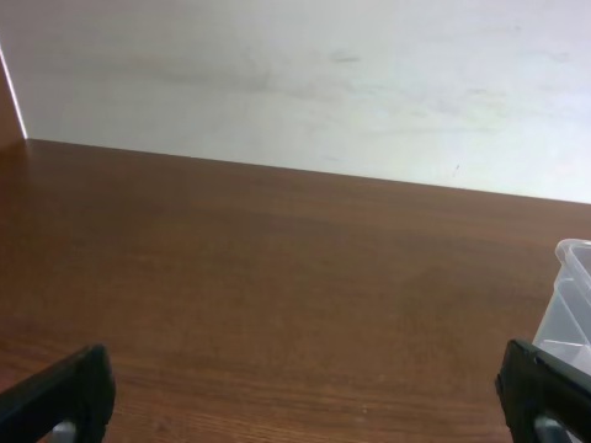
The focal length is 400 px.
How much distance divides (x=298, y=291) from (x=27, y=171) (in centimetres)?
44.3

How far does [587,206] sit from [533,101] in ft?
0.607

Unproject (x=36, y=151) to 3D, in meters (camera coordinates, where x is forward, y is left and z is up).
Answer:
(0.631, 0.401, 0.108)

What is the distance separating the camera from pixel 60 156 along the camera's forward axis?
24.31 inches

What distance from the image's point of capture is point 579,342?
24.8 cm

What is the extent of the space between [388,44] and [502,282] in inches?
13.56

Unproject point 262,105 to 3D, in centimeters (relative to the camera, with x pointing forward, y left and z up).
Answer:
(60.2, 4.8, 17.4)

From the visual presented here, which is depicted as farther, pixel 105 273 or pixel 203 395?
pixel 105 273

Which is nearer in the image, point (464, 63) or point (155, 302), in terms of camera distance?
point (155, 302)

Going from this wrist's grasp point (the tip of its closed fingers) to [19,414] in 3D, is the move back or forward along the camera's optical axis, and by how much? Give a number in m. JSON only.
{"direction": "back", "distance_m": 0.028}

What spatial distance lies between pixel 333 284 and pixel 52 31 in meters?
0.568

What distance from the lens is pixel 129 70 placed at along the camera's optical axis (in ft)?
1.998

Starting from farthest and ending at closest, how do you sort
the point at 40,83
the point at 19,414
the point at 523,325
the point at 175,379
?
the point at 40,83
the point at 523,325
the point at 175,379
the point at 19,414

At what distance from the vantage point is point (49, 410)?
0.074 meters

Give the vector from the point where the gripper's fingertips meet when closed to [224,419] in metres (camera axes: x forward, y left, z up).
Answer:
(0.168, 0.049, -0.096)

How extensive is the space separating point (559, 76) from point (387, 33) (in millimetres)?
238

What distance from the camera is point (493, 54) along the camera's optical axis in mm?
523

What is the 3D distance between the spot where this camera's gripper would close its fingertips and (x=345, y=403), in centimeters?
20.8

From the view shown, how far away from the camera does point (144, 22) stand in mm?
575

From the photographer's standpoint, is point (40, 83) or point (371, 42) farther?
point (40, 83)

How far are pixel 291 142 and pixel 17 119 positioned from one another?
0.451 m

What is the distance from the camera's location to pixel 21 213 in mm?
469

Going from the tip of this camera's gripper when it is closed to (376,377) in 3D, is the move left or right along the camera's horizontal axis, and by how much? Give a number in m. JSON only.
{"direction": "right", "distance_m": 0.058}

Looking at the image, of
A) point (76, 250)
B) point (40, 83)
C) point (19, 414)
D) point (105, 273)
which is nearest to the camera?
point (19, 414)

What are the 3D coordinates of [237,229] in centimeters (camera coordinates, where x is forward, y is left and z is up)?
(46.7, 6.7, -0.9)

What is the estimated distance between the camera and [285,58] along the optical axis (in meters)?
0.569

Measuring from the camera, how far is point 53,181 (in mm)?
546
